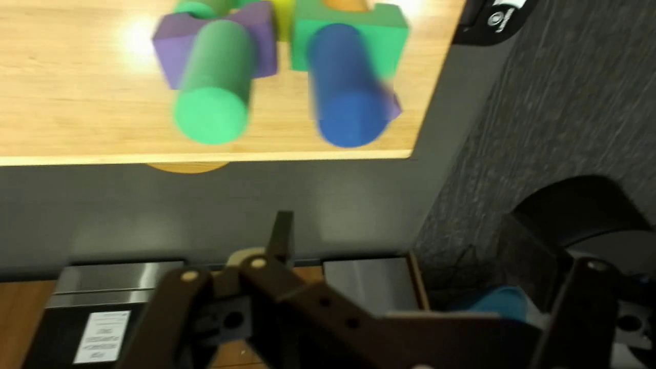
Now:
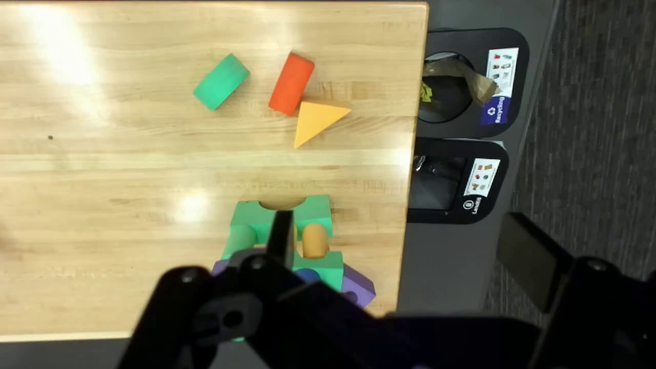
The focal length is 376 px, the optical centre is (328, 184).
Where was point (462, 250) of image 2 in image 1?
[456, 88]
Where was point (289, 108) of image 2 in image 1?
out of view
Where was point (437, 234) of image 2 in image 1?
hidden
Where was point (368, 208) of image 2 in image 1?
out of view
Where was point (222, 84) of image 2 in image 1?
out of view
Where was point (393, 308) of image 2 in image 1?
[417, 132]
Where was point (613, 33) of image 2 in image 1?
out of view
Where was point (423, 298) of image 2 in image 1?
hidden
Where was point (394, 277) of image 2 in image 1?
[428, 88]
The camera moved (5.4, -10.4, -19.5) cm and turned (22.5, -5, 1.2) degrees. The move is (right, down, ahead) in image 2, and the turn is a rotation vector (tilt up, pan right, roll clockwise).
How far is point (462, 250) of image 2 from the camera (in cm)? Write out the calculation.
Same point in image 1: (456, 88)
Lens distortion: small
With the camera's turn undone = (456, 88) rotated by (-22.5, 5, -1.2) degrees = (490, 234)
Shift in x = 490 − 462 = 28 px
Pixels from centre = 490 − 328 = 162 px
Depth = (focal length × move right − pixels from centre × move ahead) ÷ shift = (376 × 5.4 − 162 × (-19.5)) ÷ 28 = (2030.4 − (-3159)) ÷ 28 = 5189.4 ÷ 28 = 185.3 cm
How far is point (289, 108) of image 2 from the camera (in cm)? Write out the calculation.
Same point in image 1: out of view, so can't triangulate
Depth by eye ≈ 51.2 cm
